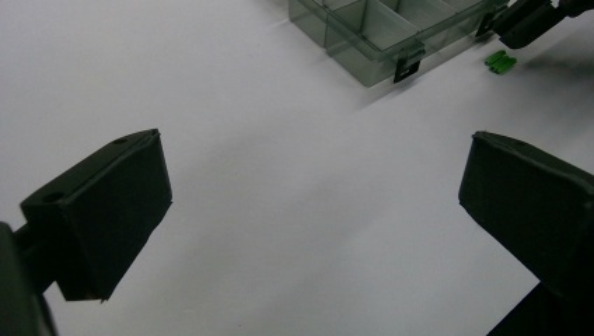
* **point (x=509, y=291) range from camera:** 18.7 centimetres
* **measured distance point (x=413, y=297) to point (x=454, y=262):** 3.7 centimetres
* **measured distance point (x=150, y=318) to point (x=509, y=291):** 21.6 centimetres
